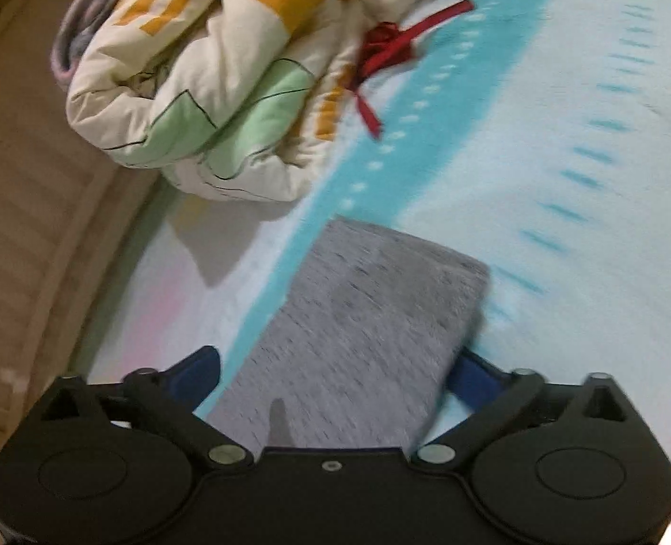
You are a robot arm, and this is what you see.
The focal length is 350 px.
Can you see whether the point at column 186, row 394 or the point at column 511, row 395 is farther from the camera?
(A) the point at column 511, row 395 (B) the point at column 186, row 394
B
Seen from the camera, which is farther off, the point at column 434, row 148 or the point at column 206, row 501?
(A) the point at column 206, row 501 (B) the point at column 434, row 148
B
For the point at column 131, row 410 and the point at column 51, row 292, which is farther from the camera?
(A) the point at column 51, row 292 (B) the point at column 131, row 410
A
